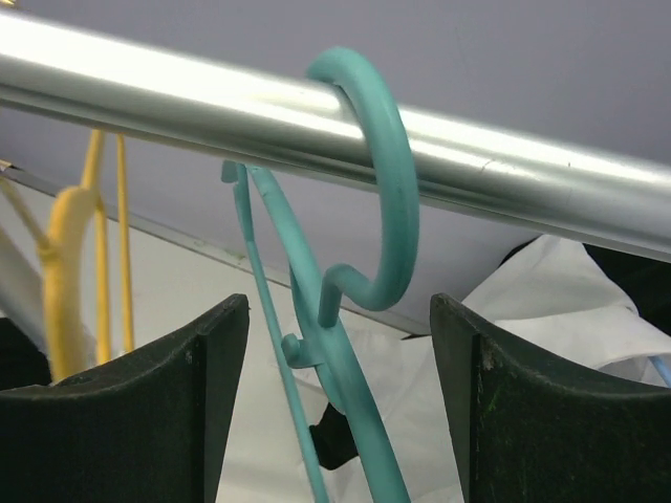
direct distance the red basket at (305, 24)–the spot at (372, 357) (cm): red basket not visible
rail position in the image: (544, 182)
